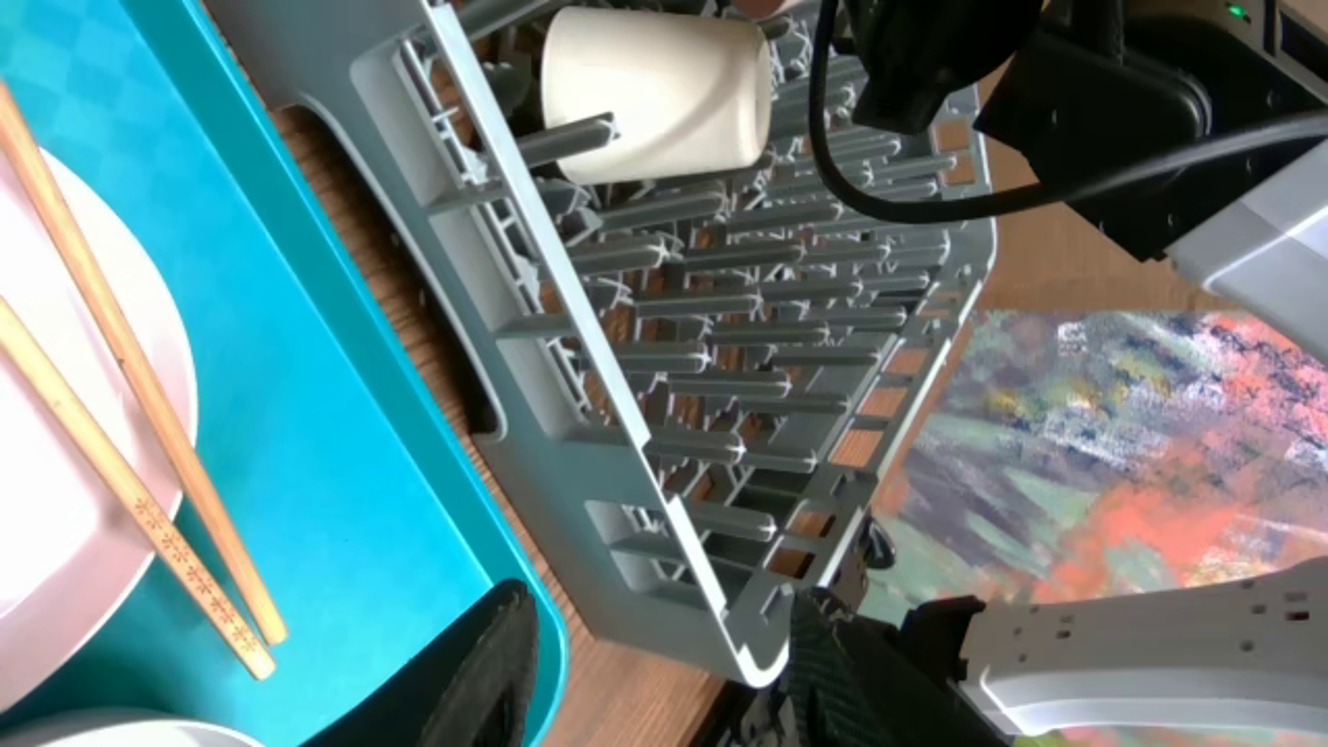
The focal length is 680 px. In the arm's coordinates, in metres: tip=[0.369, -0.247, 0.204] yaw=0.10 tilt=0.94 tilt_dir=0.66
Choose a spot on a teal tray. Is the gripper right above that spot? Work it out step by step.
Teal tray: pixel (376, 530)
Spot straight below the gripper: (205, 463)
Error right in the image ≈ 0.062 m
Error up in the image ≈ -0.034 m
Image right, in the arm's axes = (cos(yaw), sin(yaw)) = (cos(0.10), sin(0.10)) = (0.995, 0.100)
Image up, in the arm's axes = (-sin(yaw), cos(yaw)) = (-0.100, 0.995)
Move = error right × image right + error up × image up = 0.062 × (0.995, 0.100) + (-0.034) × (-0.100, 0.995) = (0.065, -0.028) m
New position = tip + move = (0.369, -0.247) + (0.065, -0.028) = (0.434, -0.275) m
Distance to move = √(0.065² + (-0.028)²) = 0.071 m
Lined up (within 0.02 m)? 0.071 ≥ 0.02, so no
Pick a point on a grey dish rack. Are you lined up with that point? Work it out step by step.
Grey dish rack: pixel (689, 312)
Spot straight below the gripper: (205, 463)
Error right in the image ≈ 0.215 m
Error up in the image ≈ 0.065 m
Image right, in the arm's axes = (cos(yaw), sin(yaw)) = (cos(0.10), sin(0.10)) = (0.995, 0.100)
Image up, in the arm's axes = (-sin(yaw), cos(yaw)) = (-0.100, 0.995)
Move = error right × image right + error up × image up = 0.215 × (0.995, 0.100) + 0.065 × (-0.100, 0.995) = (0.207, 0.086) m
New position = tip + move = (0.369, -0.247) + (0.207, 0.086) = (0.576, -0.161) m
Distance to move = √(0.207² + 0.086²) = 0.224 m
Lined up (within 0.02 m)? 0.224 ≥ 0.02, so no
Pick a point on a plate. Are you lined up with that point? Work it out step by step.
Plate: pixel (75, 550)
Spot straight below the gripper: (205, 463)
Error right in the image ≈ -0.035 m
Error up in the image ≈ -0.021 m
Image right, in the arm's axes = (cos(yaw), sin(yaw)) = (cos(0.10), sin(0.10)) = (0.995, 0.100)
Image up, in the arm's axes = (-sin(yaw), cos(yaw)) = (-0.100, 0.995)
Move = error right × image right + error up × image up = -0.035 × (0.995, 0.100) + (-0.021) × (-0.100, 0.995) = (-0.033, -0.024) m
New position = tip + move = (0.369, -0.247) + (-0.033, -0.024) = (0.336, -0.271) m
Distance to move = √((-0.033)² + (-0.024)²) = 0.041 m
Lined up (within 0.02 m)? 0.041 ≥ 0.02, so no
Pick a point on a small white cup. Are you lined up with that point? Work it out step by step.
Small white cup: pixel (671, 71)
Spot straight below the gripper: (205, 463)
Error right in the image ≈ 0.130 m
Error up in the image ≈ 0.151 m
Image right, in the arm's axes = (cos(yaw), sin(yaw)) = (cos(0.10), sin(0.10)) = (0.995, 0.100)
Image up, in the arm's axes = (-sin(yaw), cos(yaw)) = (-0.100, 0.995)
Move = error right × image right + error up × image up = 0.130 × (0.995, 0.100) + 0.151 × (-0.100, 0.995) = (0.114, 0.163) m
New position = tip + move = (0.369, -0.247) + (0.114, 0.163) = (0.483, -0.084) m
Distance to move = √(0.114² + 0.163²) = 0.199 m
Lined up (within 0.02 m)? 0.199 ≥ 0.02, so no
